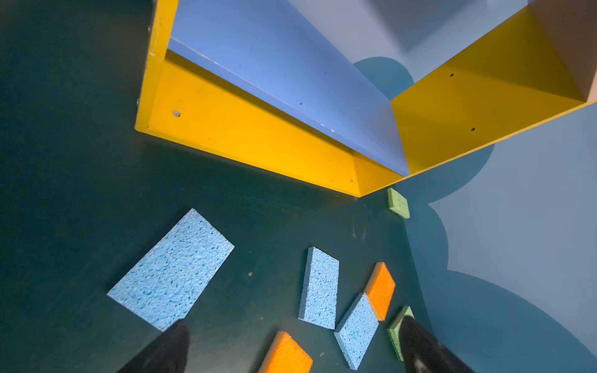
Toward which side of the frame must the light blue sponge @ (162, 285) be moved to get to the green sponge @ (396, 201)? Select left or right.
a: right b: left
Answer: a: right
Along the camera's axes, how far is it from the orange sponge @ (380, 285) to the green sponge @ (396, 201) in each of left/right, up/down and forward/back?
a: left: 138 millimetres, up: 191 millimetres, forward: 199 millimetres b: right: 138 millimetres, down: 191 millimetres, forward: 199 millimetres c: left: 138 millimetres, down: 191 millimetres, forward: 199 millimetres d: right: 138 millimetres, up: 191 millimetres, forward: 199 millimetres
Answer: d: right: 138 millimetres, up: 191 millimetres, forward: 199 millimetres
in the photo, does the green sponge @ (396, 201) have to go down or up to get to the light blue sponge @ (162, 285)?
a: down b: up
Answer: a: down
Is the light blue sponge @ (162, 285) wider than 100 millimetres across?
a: No b: Yes
Answer: a: No
In terms of distance from the camera, is the light blue sponge @ (162, 285) closer or farther than the orange sponge @ (380, 285)?
a: farther b: closer
Answer: b: closer
